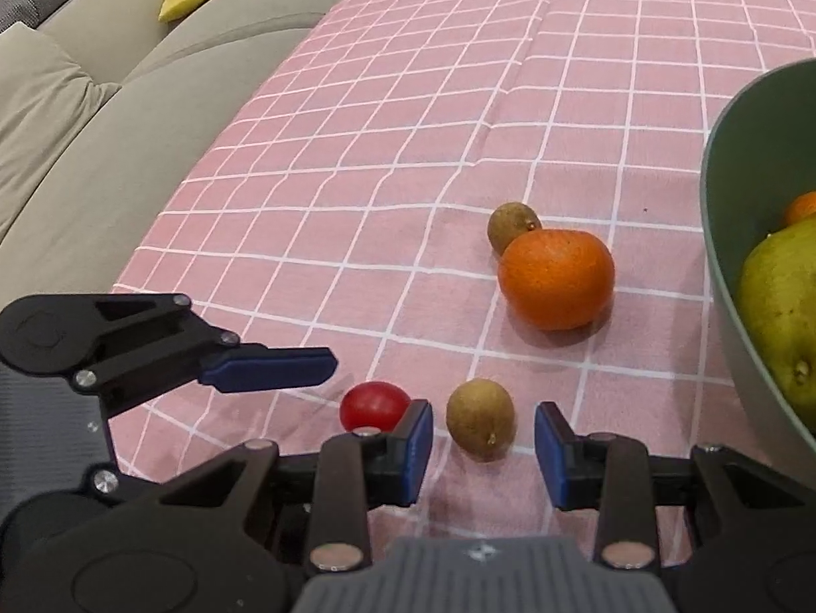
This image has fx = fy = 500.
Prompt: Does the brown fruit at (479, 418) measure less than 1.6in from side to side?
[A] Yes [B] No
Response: [A]

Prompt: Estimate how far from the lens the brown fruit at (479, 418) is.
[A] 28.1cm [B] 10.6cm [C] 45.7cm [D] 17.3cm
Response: [D]

